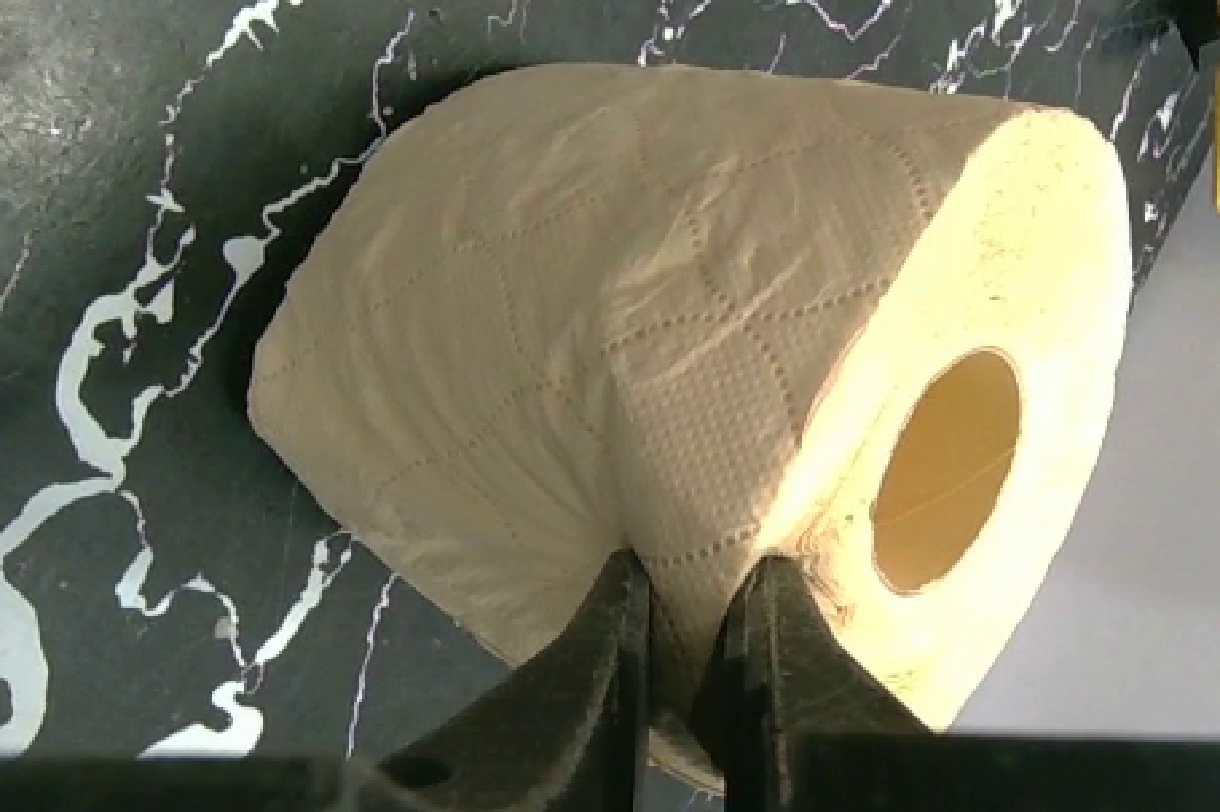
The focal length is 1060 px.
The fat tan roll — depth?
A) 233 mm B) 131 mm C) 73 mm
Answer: B
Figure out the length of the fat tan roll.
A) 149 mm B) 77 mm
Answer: A
